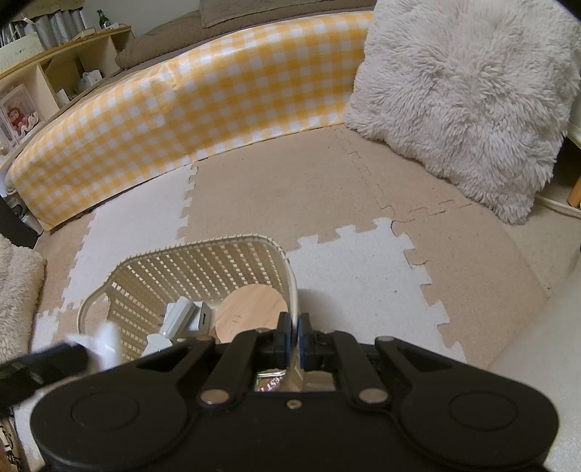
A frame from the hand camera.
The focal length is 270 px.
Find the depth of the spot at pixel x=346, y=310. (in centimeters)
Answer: about 26.4 centimeters
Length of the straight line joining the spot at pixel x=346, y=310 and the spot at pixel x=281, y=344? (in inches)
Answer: about 7.0 inches
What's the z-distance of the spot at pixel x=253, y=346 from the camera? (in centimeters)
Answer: about 8.6 centimeters
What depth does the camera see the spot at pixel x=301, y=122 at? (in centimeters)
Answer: about 49.8 centimeters
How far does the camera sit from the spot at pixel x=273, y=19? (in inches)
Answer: about 40.5 inches
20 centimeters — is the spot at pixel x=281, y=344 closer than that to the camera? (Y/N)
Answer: Y
